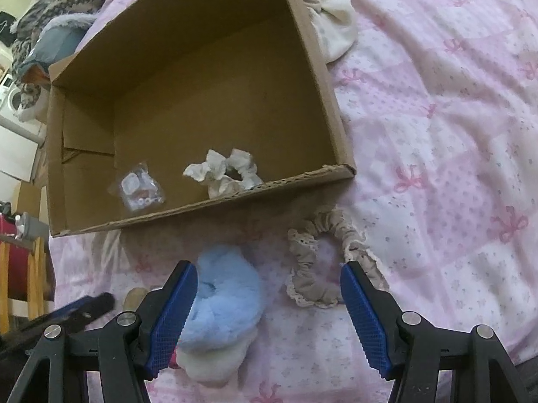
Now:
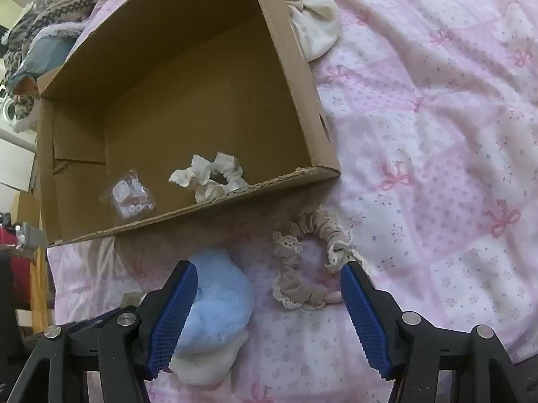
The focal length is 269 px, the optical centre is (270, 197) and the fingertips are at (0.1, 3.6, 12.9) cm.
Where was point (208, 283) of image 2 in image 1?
[221, 279]
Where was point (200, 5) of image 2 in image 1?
[218, 2]
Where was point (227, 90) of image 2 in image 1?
[243, 87]
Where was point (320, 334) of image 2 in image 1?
[332, 333]
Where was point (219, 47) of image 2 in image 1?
[235, 44]
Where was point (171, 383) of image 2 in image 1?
[177, 380]
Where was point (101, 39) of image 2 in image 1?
[115, 30]
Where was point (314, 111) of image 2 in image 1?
[337, 112]
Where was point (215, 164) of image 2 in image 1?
[230, 160]
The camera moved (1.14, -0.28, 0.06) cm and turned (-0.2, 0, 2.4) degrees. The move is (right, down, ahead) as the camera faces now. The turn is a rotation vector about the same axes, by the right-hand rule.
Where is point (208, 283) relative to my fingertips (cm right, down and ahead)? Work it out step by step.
Match in image 1: (221, 279)
Lens distortion: small
Corrected for the turn = (221, 279) rotated by (0.2, 0, -2.4) degrees = (225, 280)
Disparity in x = 225 - 208 = 17 px
Pixels from centre = 225 - 270 = -45 px
Depth = (focal length * move right - pixels from centre * move ahead) / disparity = (269 * 1.14 - (-45) * 0.06) / 17 = (306.66 - (-2.7)) / 17 = 309.36 / 17 = 18.2 cm
Right of the camera ≈ -4.4 cm
Down from the camera ≈ 6.1 cm
From the fingertips = (right, down, depth) - fingertips = (-4.4, 6.1, 18.2) - (0.1, 3.6, 12.9) = (-4.5, 2.5, 5.3) cm
Between the fingers? no
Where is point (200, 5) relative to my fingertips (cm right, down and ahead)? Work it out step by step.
Match in image 1: (218, 2)
Lens distortion: too large to triangulate
Estimated depth ≈ 19.0 cm
Right of the camera ≈ -6.3 cm
Down from the camera ≈ -17.3 cm
From the fingertips = (right, down, depth) - fingertips = (-6.3, -17.3, 19.0) - (0.1, 3.6, 12.9) = (-6.4, -20.9, 6.1) cm
Between the fingers? no
